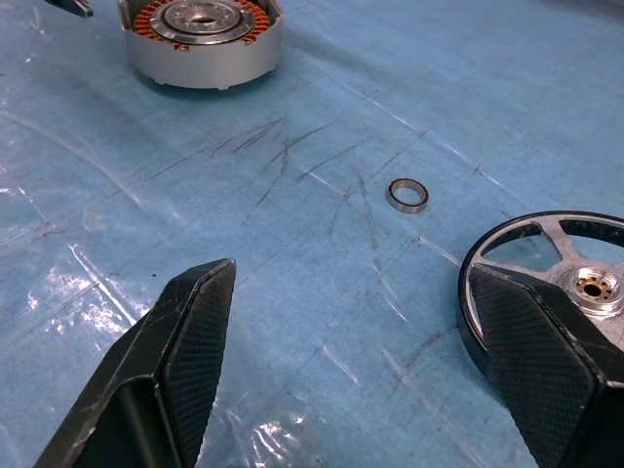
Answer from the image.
How far into the scene is point x=173, y=115, counting from the camera, in cm? Digits only.

21.2

In terms of distance from the camera, does point x=276, y=370 exceed point x=207, y=194?

Nope.

i need the depth for point x=228, y=222
[cm] Digits only.

16.9

Can you tell how far point x=574, y=292 is from the camera, in cm? Digits only.

13.4

